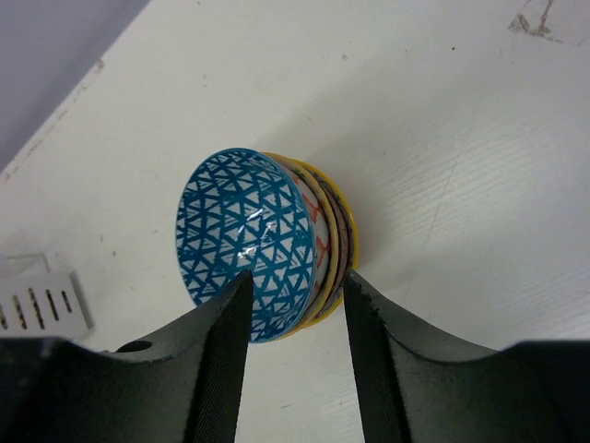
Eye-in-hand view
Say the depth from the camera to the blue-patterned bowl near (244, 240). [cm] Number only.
27.3

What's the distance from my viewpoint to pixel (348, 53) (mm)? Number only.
283

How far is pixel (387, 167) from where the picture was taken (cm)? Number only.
27.1

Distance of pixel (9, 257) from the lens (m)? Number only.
0.496

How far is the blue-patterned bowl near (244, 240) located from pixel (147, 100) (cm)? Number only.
21.5

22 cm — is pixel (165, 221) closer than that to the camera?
no

